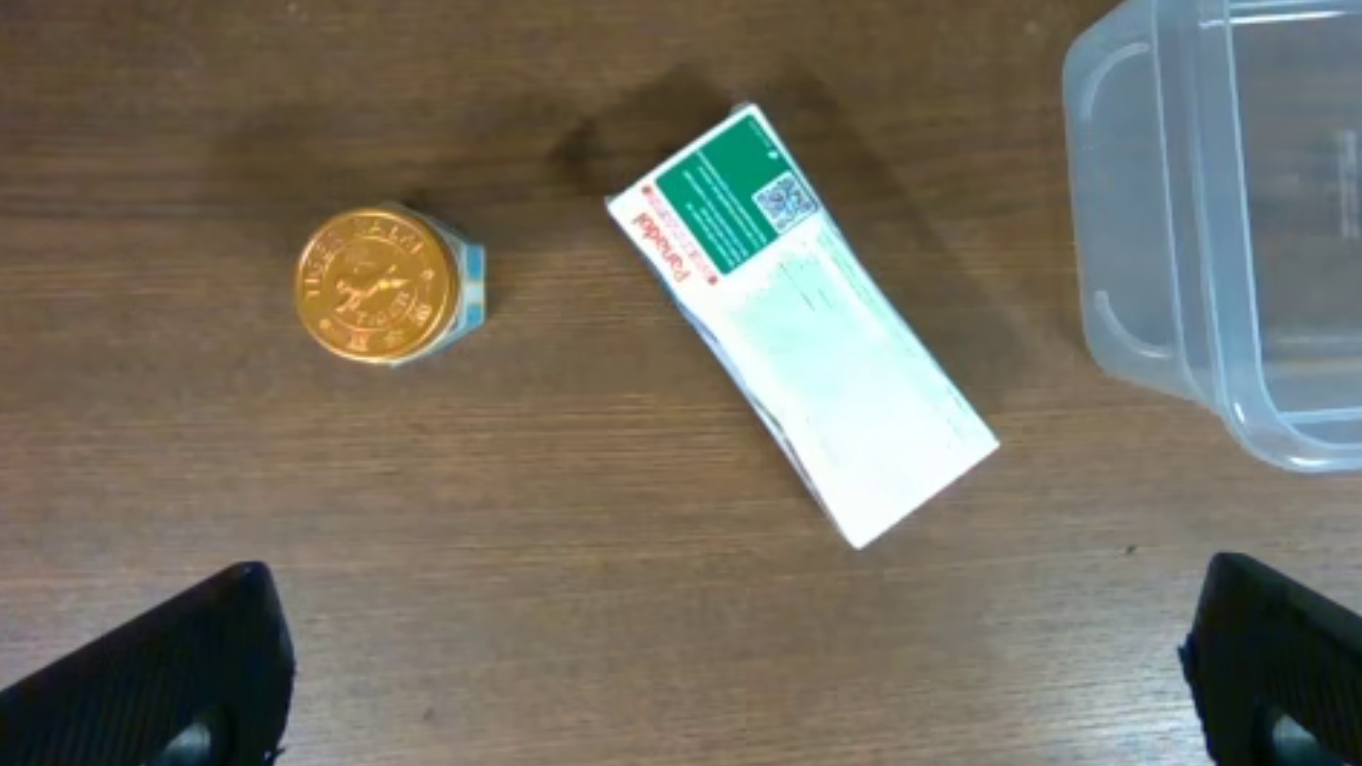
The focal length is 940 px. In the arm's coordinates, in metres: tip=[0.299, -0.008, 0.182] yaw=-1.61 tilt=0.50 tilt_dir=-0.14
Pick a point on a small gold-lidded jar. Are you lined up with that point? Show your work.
Small gold-lidded jar: at (390, 272)
Spot straight below the gripper: (709, 410)
Gap right in the image ≈ -0.081 m
Gap up in the image ≈ 0.039 m
Image right, in the arm's axes = (cos(yaw), sin(yaw)) = (cos(-1.61), sin(-1.61)) = (-0.039, -0.999)
Image up, in the arm's axes = (-sin(yaw), cos(yaw)) = (0.999, -0.039)
Move = gap right × image right + gap up × image up = -0.081 × (-0.039, -0.999) + 0.039 × (0.999, -0.039) = (0.042, 0.079) m
Target = tip + move = (0.299, -0.008) + (0.042, 0.079) = (0.341, 0.071) m
Distance to move = √(0.042² + 0.079²) = 0.089 m
Lined up (within 0.02 m)? 0.089 ≥ 0.02, so no
